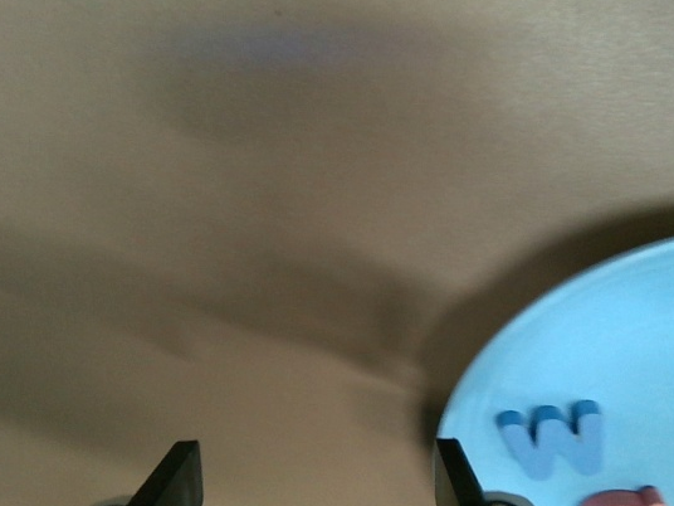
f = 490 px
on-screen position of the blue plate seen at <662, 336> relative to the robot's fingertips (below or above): above
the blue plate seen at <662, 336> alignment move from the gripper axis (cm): right: 12.2 and up: 3.7
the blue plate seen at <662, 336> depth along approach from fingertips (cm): 1.2
